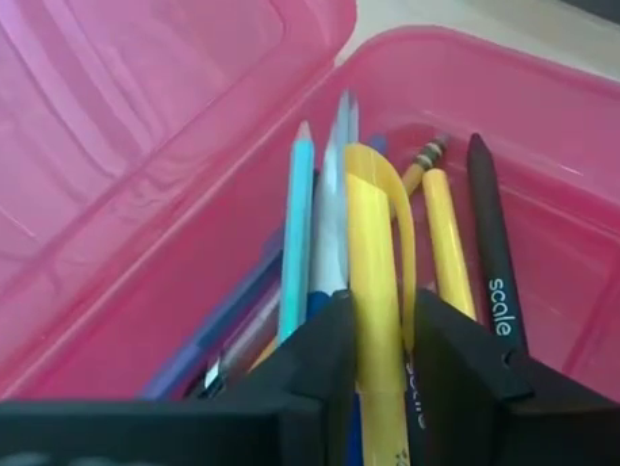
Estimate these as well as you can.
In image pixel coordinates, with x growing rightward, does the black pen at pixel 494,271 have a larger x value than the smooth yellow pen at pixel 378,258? yes
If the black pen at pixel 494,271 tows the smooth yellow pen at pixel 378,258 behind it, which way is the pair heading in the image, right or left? right
